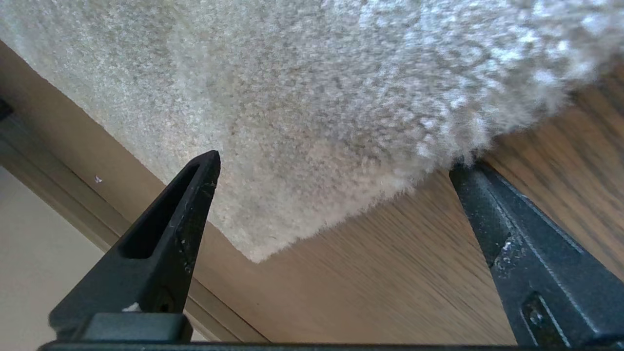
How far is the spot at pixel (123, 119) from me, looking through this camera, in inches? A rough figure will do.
It's about 10 inches away.
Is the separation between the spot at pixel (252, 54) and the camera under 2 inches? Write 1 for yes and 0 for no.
0
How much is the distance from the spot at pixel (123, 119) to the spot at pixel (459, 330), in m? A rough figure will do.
Best guess: 0.30 meters.
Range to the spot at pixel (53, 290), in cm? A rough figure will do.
Roughly 55 centimeters.
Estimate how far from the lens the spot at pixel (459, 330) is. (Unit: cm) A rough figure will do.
20 centimeters from the camera.
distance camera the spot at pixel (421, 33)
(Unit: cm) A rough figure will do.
About 9 centimeters from the camera.
